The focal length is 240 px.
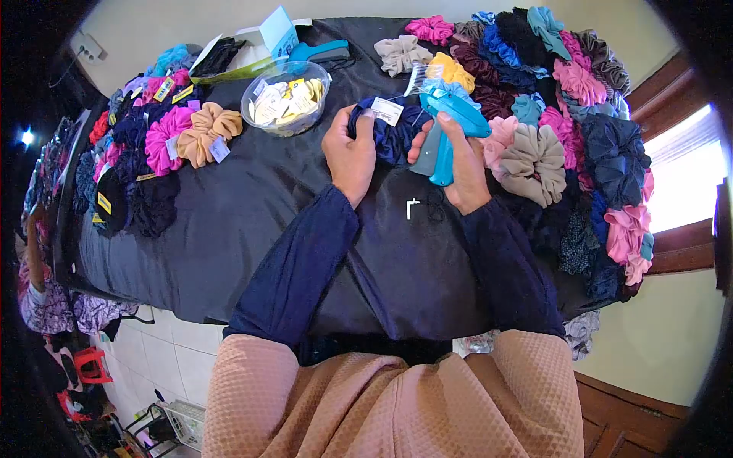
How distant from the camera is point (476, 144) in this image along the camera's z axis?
0.918 ft

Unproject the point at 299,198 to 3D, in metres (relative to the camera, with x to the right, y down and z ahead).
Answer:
(-0.105, -0.055, 0.322)

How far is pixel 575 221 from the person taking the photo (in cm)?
30.1

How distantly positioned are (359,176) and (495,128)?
245mm

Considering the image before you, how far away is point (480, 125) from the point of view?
0.828 feet

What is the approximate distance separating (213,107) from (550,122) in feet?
1.933

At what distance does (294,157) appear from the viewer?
0.334 m

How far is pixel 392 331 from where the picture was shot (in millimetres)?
303

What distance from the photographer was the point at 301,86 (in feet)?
1.033

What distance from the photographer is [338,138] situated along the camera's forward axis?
0.270 meters

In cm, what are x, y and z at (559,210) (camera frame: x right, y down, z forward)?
(31.7, -4.3, 30.5)

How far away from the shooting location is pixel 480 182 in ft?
0.868

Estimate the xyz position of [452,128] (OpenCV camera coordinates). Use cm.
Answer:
(9.6, -13.0, 25.0)

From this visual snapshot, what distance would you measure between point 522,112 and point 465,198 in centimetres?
20.8

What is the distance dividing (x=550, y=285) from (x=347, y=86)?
457 mm

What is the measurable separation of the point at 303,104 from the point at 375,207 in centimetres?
19.8

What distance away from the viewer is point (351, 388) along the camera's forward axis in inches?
8.65
